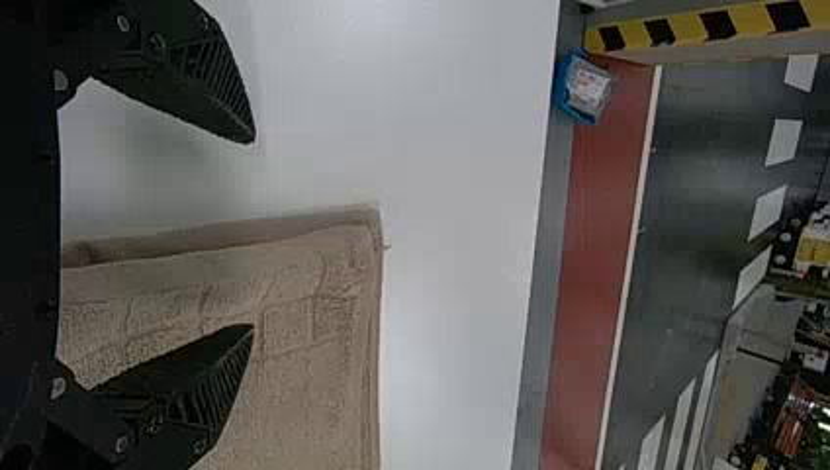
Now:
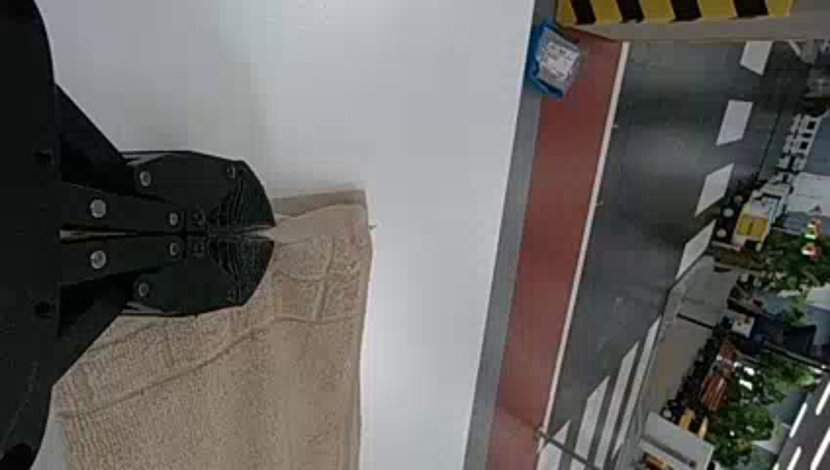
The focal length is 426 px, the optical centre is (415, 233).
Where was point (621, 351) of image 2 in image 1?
[676, 389]
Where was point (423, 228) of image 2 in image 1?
[452, 241]
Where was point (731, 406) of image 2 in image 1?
[811, 453]
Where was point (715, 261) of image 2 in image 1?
[776, 289]
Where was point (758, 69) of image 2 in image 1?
[805, 86]
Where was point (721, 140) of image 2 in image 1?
[770, 161]
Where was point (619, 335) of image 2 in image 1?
[673, 372]
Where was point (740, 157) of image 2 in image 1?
[794, 178]
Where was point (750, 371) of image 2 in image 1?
[829, 412]
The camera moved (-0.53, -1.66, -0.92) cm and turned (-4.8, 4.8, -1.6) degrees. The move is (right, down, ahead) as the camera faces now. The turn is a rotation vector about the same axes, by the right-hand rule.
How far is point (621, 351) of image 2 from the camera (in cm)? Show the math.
In image 1: (676, 389)
Lens distortion: small
With the camera's turn undone = (676, 389) rotated by (4.8, -4.8, 1.6) degrees = (620, 350)
Disparity in x = 620 − 621 = -1 px, too small to triangulate
Depth ≈ 478.5 cm
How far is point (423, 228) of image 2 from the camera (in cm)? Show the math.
In image 1: (452, 241)
Lens distortion: small
With the camera's turn undone = (452, 241) rotated by (4.8, -4.8, 1.6) degrees = (416, 206)
Disparity in y = 206 − 228 = -22 px
Pixels from centre = 206 − 233 = -27 px
Depth = (focal length × move down − pixels from centre × move ahead) ÷ disparity = (426 × (-1.66) − (-27) × (-0.92)) ÷ (-22) = (-707.16 − 24.84) ÷ (-22) = -732 ÷ (-22) = 33.3 cm
